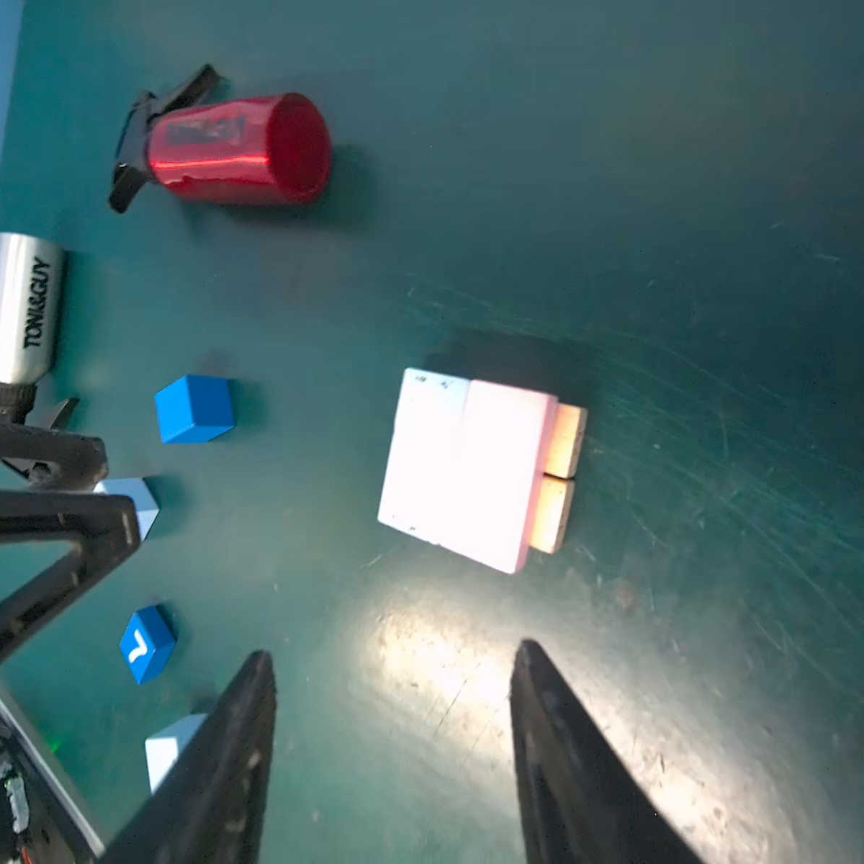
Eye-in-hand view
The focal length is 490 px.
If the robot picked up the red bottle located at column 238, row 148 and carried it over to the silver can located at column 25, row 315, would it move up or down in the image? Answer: down
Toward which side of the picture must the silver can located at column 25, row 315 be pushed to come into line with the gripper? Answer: right
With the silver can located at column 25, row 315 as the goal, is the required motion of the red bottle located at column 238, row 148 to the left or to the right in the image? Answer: left
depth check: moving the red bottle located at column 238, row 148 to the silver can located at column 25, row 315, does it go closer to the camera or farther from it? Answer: farther
